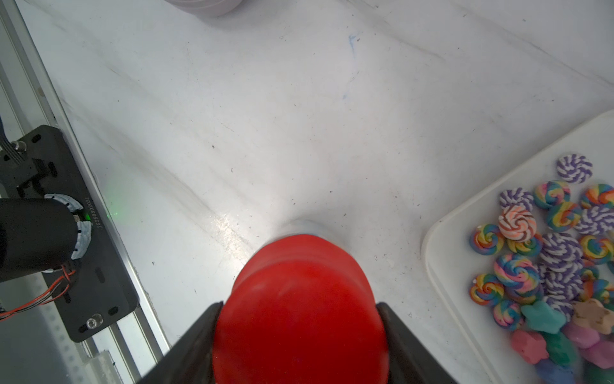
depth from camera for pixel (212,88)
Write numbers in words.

two hundred fifteen millimetres

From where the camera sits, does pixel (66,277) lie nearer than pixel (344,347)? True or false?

false

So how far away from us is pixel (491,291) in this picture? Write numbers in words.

one hundred eighty-five millimetres

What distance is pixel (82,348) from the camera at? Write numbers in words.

two hundred seventeen millimetres

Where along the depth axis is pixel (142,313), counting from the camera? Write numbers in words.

two hundred sixteen millimetres

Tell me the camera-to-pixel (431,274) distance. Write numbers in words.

one hundred ninety-three millimetres

